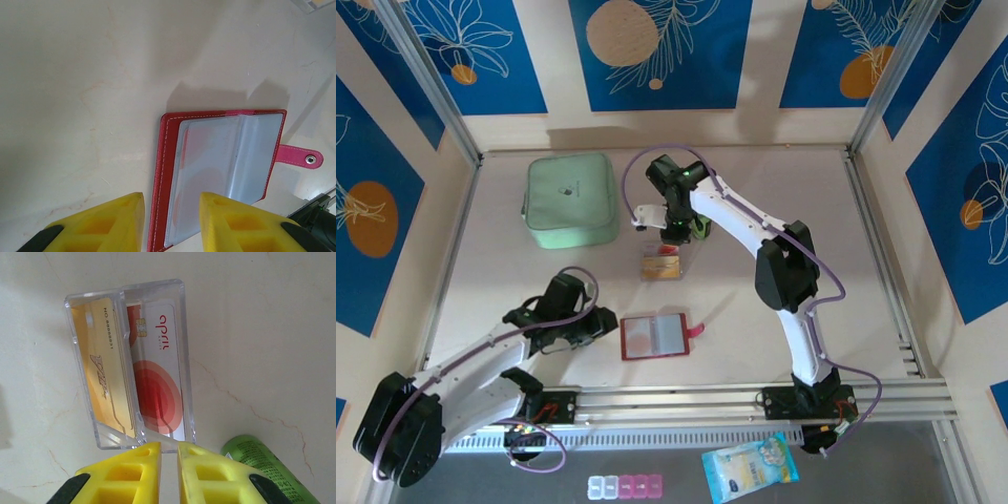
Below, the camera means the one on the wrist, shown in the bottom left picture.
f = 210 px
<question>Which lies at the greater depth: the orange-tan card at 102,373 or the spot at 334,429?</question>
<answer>The spot at 334,429</answer>
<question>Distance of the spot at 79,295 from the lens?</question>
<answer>15.6 cm</answer>
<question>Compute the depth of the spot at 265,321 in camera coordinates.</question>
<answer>17.6 cm</answer>
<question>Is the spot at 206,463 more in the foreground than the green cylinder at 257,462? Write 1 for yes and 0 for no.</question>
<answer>1</answer>
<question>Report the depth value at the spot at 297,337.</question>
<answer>18.3 cm</answer>
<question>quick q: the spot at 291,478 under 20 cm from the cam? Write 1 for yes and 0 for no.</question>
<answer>1</answer>
